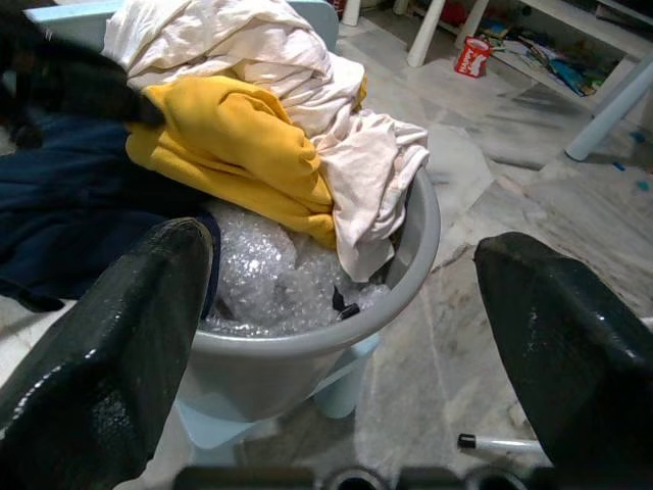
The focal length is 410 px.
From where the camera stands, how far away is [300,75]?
393 millimetres

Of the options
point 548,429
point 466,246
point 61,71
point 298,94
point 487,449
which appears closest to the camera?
point 548,429

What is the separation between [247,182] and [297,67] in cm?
14.1

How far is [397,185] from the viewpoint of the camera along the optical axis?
39.5 cm

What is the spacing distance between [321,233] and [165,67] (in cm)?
21.1

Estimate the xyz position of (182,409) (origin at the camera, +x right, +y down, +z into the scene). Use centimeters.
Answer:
(-18.2, 21.6, 53.5)

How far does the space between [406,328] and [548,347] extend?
3.211ft

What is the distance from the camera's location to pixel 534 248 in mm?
82

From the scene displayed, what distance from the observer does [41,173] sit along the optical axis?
0.28 metres

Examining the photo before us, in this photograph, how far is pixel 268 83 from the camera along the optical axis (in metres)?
0.39

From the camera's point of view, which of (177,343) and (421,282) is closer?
(177,343)

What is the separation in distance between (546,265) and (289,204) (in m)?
0.27

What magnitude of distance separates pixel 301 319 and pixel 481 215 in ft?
3.83

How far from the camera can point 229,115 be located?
0.29m

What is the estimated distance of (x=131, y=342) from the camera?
6.0 cm

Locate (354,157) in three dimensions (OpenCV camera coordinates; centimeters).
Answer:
(2.9, -7.9, 39.1)

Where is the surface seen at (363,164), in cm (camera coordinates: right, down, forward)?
(3.7, -7.2, 39.0)

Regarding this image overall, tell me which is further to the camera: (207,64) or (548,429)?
(207,64)

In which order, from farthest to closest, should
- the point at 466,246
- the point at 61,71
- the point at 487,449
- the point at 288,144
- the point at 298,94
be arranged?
the point at 466,246
the point at 487,449
the point at 298,94
the point at 288,144
the point at 61,71

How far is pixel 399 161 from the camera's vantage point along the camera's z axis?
1.340ft

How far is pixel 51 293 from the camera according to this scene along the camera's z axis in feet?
0.80

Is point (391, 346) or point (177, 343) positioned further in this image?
point (391, 346)

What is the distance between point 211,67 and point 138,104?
0.13m
